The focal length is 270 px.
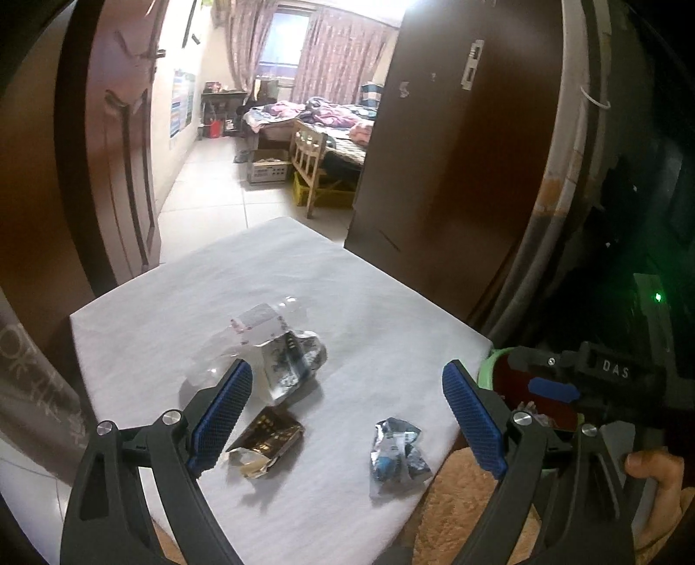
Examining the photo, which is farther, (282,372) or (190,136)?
(190,136)

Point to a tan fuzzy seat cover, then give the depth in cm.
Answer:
(456, 491), 20.9 cm

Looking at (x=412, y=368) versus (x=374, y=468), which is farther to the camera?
(x=412, y=368)

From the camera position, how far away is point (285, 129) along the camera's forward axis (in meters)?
1.78

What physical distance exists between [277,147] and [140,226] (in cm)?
146.2

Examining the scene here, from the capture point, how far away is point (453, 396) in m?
0.10

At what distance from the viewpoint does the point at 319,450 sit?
25.1 centimetres

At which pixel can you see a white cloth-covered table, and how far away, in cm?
[174,296], 36.0 cm

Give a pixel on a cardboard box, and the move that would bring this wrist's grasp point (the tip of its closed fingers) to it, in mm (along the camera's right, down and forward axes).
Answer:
(267, 167), offset (-587, -968, 1642)

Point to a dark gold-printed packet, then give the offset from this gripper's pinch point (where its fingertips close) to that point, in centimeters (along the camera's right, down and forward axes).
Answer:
[267,441], offset (-7.8, 11.3, 9.8)

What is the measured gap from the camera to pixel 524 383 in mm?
402

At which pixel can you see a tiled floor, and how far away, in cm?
(209, 191), 163.8 cm

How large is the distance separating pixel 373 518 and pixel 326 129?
2.37 meters

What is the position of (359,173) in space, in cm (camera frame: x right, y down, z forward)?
(7.0, -67.9, 140.9)

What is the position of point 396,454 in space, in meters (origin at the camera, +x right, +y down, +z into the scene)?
(0.051, 0.162, 0.231)

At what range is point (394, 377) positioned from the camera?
1.127 ft

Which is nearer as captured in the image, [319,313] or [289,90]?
[319,313]

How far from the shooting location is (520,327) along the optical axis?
1.429 feet

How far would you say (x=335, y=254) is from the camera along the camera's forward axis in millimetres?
534

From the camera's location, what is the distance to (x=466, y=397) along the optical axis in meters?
0.09

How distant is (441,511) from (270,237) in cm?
54.8

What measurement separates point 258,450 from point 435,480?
7.84 inches

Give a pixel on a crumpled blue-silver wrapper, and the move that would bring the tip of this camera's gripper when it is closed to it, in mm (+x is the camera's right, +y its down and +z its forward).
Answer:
(398, 456), offset (52, 130, 100)
